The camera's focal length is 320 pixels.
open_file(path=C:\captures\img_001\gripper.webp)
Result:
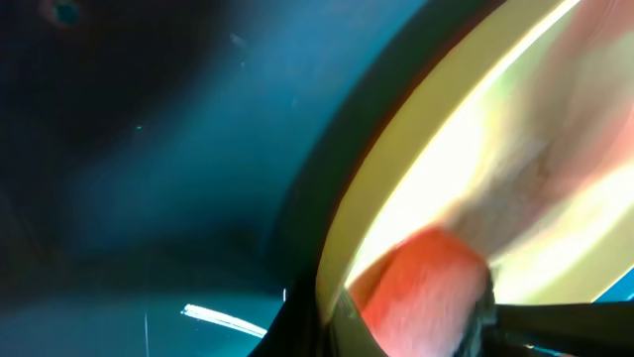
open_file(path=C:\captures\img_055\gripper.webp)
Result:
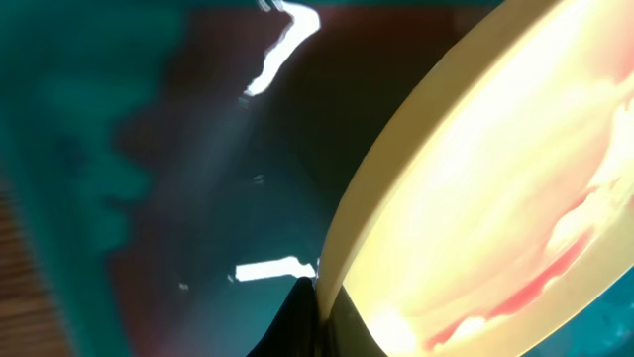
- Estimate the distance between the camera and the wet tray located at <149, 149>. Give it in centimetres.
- 13.0 centimeters.
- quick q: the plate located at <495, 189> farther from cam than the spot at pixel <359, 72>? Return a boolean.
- False
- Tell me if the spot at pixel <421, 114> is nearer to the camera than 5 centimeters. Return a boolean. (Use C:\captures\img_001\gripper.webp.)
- False
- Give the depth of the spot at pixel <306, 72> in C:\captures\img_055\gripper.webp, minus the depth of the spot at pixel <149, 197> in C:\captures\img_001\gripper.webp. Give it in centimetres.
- 7.2 centimeters.
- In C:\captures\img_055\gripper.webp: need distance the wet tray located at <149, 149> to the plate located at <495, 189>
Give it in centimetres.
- 13.5 centimeters.
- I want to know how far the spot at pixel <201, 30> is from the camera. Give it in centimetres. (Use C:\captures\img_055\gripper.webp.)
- 12.0 centimeters.
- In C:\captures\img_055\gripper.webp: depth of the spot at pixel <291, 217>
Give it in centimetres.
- 15.7 centimeters.
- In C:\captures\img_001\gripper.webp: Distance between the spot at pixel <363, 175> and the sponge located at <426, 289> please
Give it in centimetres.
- 4.4 centimeters.
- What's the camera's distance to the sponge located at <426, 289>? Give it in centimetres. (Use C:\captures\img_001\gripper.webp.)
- 9.9 centimeters.
